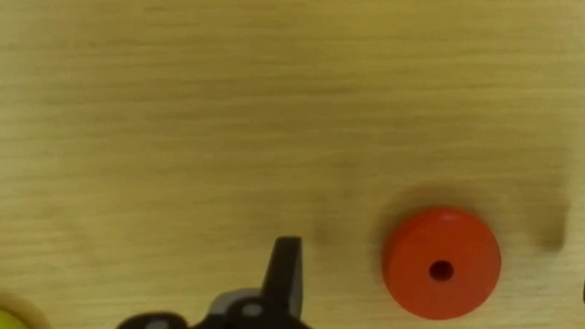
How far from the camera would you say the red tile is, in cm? 16
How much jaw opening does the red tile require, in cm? 4
